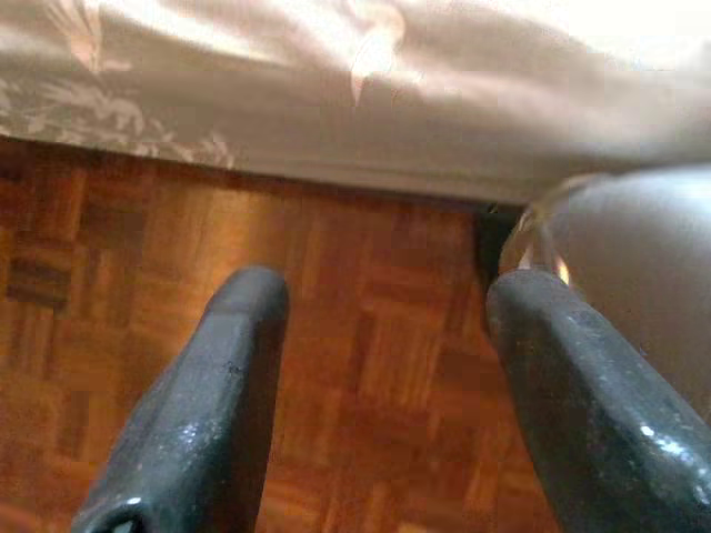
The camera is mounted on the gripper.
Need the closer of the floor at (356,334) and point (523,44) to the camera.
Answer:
point (523,44)
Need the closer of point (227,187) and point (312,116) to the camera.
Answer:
point (312,116)
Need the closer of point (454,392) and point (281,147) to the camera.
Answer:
point (281,147)
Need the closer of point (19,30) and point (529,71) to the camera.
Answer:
point (529,71)
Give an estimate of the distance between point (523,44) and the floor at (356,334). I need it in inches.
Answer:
about 20.9 inches
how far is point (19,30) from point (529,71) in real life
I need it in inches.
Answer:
about 12.8 inches
